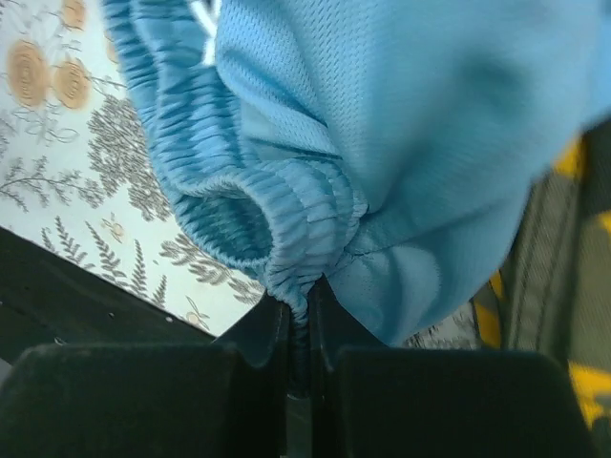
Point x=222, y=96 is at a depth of 13.9 cm.
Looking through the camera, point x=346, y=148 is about 11.1 cm away.
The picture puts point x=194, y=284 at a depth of 21.4 cm.
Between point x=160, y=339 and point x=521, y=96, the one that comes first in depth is point x=521, y=96.
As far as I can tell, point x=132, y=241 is 22.8 cm from the camera.
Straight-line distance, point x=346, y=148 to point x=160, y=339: 18.6 cm.
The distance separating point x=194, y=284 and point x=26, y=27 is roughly 19.0 cm.
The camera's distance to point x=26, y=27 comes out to 22.8 cm.
